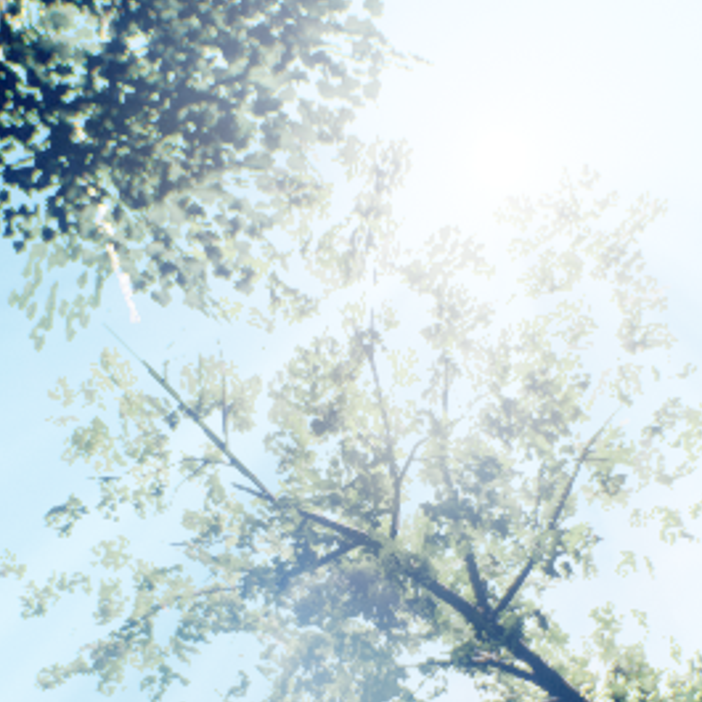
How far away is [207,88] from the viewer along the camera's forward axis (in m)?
17.2

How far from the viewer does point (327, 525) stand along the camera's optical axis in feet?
57.0

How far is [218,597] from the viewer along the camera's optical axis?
1913cm

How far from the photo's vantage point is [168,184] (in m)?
16.4

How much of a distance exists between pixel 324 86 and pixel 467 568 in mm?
11442

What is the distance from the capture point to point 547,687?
18.2 metres

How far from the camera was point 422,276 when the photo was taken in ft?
57.9

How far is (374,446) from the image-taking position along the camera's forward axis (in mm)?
17474

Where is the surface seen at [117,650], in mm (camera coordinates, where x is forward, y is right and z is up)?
(18040, -5184, -6756)

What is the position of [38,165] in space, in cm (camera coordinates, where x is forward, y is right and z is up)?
(1585, -533, 291)

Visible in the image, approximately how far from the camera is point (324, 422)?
1687 centimetres

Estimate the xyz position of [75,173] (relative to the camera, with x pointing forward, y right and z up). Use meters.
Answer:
(14.93, -4.44, 2.63)

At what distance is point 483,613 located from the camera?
1723cm
